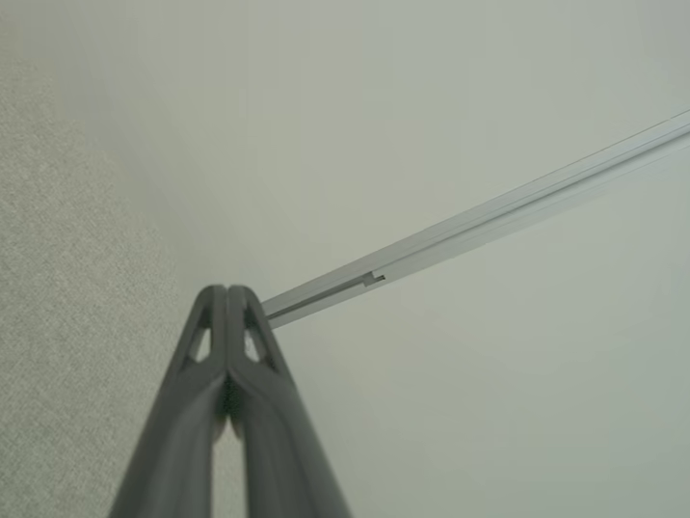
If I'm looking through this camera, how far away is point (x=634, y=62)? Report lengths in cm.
The depth is 68.4 centimetres.
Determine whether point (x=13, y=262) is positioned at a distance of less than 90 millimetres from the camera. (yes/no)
no
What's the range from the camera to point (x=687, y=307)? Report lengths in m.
About 0.847 metres.
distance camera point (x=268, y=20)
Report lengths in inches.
It's roughly 24.4 inches from the lens.
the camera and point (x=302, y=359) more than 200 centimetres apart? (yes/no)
no
